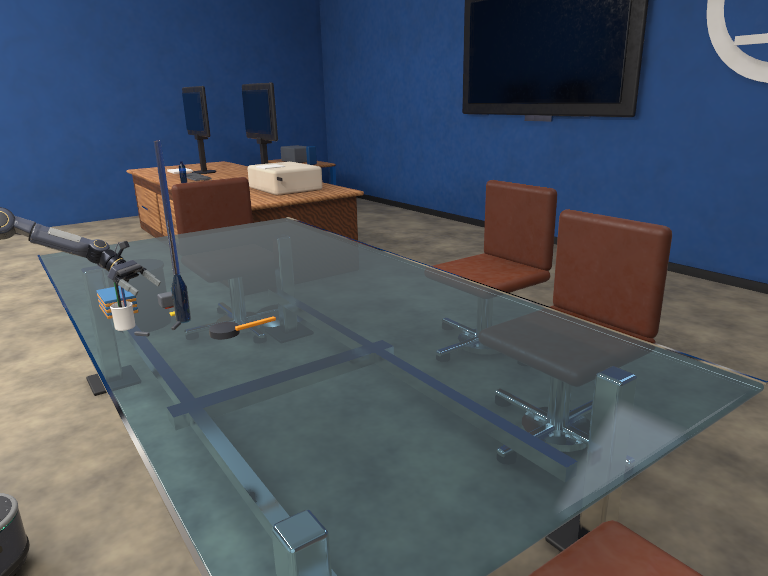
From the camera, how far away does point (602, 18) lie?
5.134 metres

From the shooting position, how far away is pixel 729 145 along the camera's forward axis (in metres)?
4.579

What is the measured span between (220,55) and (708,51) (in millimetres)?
6468

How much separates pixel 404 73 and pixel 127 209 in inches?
171.80

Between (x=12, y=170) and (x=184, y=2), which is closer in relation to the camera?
(x=12, y=170)

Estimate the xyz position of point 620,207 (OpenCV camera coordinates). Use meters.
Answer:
(2.283, -0.777, 5.478)

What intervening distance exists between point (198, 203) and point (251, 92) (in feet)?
7.096

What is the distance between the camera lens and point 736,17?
4302mm

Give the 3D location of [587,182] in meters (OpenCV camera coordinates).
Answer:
(2.051, -1.063, 5.718)

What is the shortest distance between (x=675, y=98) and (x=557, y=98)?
3.818 ft

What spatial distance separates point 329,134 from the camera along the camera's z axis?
9.600 m

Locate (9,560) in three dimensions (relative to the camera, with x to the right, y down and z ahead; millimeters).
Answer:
(-1285, 935, 1947)

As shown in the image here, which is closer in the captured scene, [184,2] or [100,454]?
[100,454]

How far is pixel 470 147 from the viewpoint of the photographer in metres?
6.956

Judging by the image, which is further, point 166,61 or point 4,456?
point 166,61

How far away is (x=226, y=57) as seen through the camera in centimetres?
840.9

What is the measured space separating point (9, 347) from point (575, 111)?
5.229 meters

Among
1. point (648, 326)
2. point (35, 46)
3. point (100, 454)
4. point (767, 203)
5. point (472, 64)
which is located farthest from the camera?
point (35, 46)

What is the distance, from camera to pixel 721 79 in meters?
4.527

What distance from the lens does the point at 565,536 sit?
2.103 metres

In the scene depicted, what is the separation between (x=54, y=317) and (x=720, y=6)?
5713 mm

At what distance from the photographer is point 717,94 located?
457.4 cm

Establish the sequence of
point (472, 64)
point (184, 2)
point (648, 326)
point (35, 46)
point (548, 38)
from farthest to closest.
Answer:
point (184, 2) → point (35, 46) → point (472, 64) → point (548, 38) → point (648, 326)
